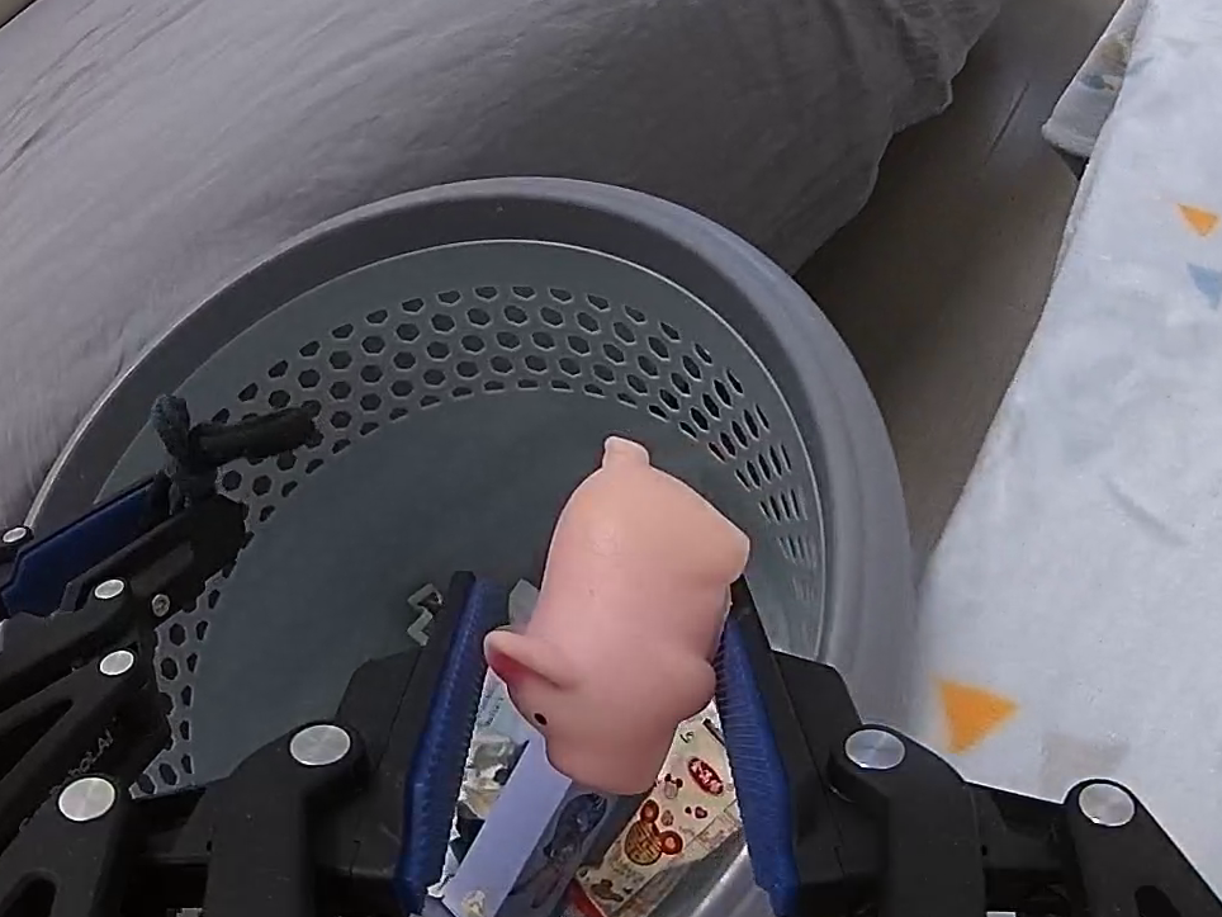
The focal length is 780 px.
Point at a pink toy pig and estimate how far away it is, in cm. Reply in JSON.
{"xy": [609, 663], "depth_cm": 10.0}
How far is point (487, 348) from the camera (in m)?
0.290
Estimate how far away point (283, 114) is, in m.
0.314
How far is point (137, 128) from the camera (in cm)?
35.8
